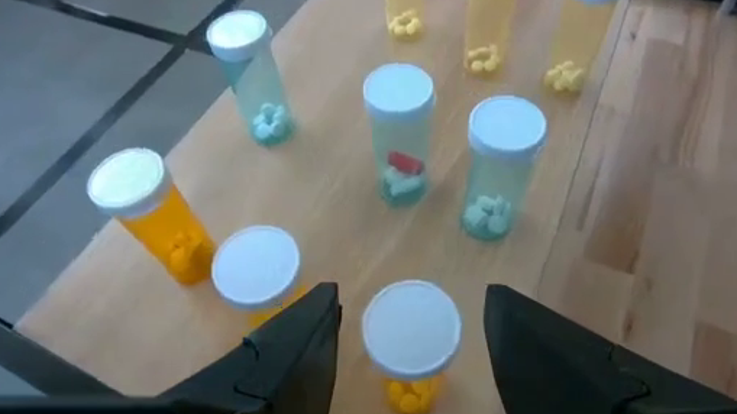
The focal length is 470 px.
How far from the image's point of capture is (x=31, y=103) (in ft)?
6.024

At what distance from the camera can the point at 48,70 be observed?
6.362ft

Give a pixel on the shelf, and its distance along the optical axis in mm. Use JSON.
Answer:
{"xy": [348, 236], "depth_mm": 212}

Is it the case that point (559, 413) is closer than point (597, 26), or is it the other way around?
point (559, 413)

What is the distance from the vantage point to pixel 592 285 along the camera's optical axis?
13.34 inches

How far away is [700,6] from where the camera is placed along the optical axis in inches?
20.07

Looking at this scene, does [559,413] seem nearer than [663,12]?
Yes

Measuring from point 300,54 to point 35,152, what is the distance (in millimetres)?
1805

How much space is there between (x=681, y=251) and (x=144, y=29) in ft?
7.263

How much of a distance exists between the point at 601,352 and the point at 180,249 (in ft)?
0.519

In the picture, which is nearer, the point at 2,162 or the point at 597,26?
the point at 597,26

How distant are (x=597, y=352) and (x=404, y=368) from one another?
0.056m

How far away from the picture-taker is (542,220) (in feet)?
0.681

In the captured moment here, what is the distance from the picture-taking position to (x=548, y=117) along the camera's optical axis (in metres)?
0.242

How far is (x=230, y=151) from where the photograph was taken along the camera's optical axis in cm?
24.9

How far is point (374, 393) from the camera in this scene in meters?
0.172

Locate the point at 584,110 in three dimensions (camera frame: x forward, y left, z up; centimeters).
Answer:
(24.3, -11.2, 5.0)

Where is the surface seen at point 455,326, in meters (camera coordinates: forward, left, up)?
(0.122, -0.023, -0.032)
